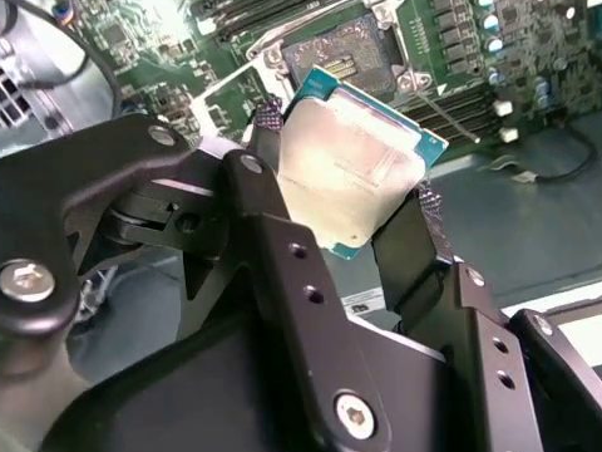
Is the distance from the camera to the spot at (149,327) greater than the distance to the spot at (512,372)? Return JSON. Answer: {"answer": true}
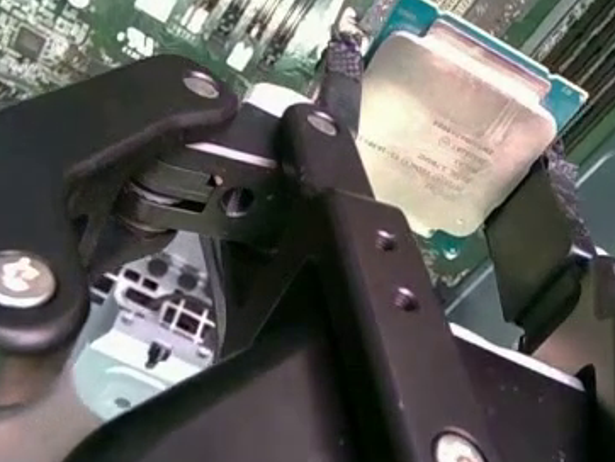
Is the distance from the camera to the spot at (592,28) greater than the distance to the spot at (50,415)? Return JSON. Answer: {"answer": true}
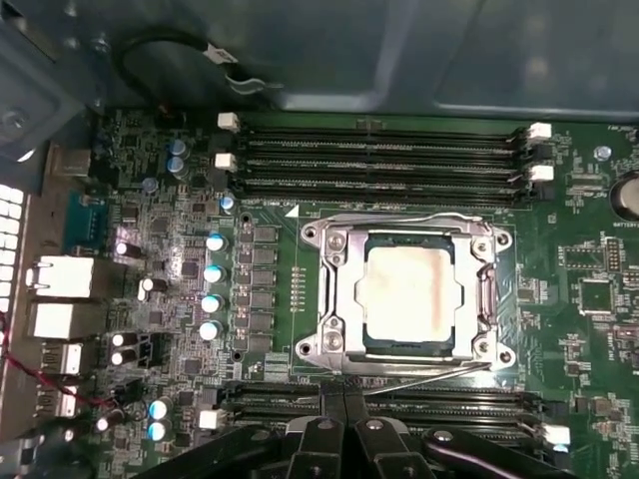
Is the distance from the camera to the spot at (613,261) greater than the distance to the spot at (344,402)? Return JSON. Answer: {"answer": true}
